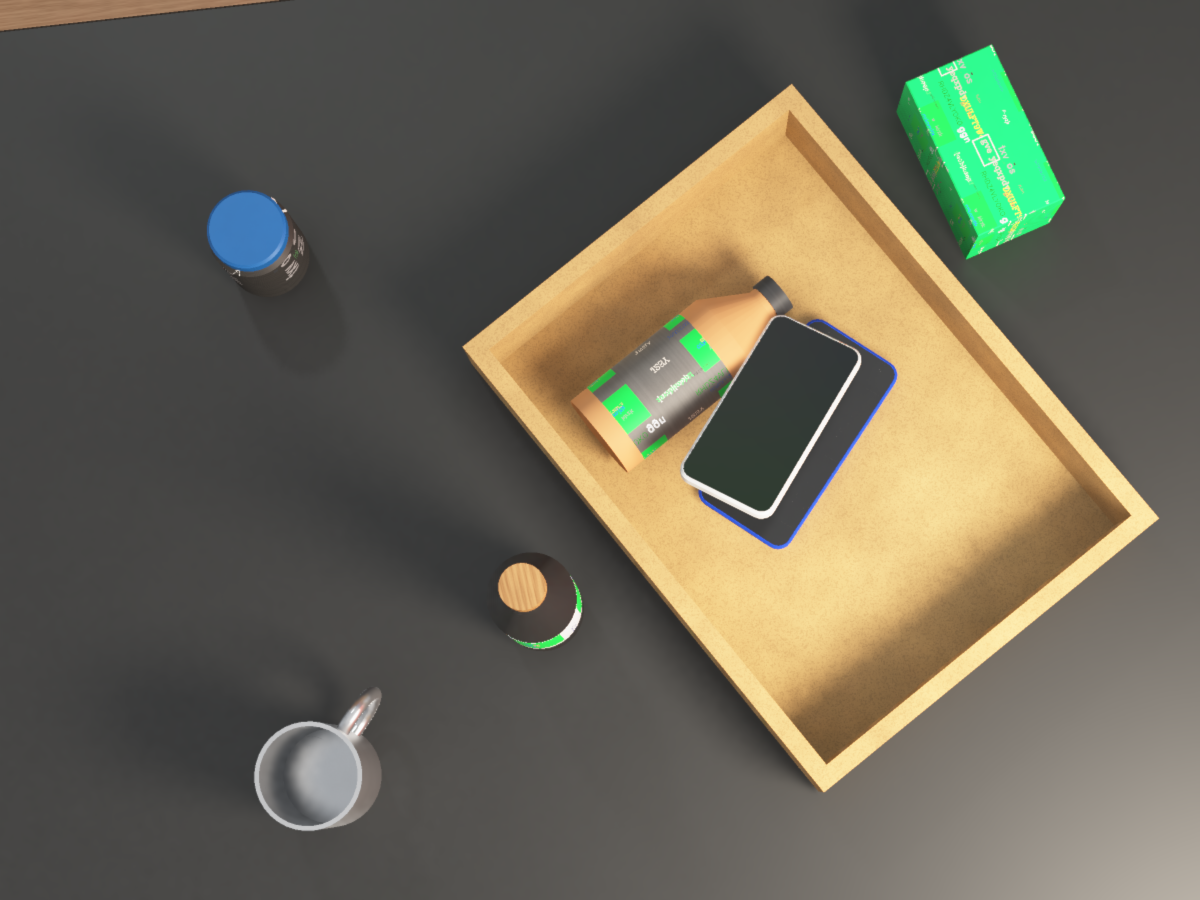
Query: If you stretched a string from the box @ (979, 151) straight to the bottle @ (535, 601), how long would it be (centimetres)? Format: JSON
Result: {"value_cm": 47}
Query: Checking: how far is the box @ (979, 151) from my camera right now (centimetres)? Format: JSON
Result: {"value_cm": 178}
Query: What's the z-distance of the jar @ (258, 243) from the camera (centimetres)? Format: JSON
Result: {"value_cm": 177}
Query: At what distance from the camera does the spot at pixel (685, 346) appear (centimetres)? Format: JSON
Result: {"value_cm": 178}
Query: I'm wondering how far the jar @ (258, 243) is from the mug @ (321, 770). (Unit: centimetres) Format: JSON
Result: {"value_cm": 38}
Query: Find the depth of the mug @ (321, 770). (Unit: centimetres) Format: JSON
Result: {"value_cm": 182}
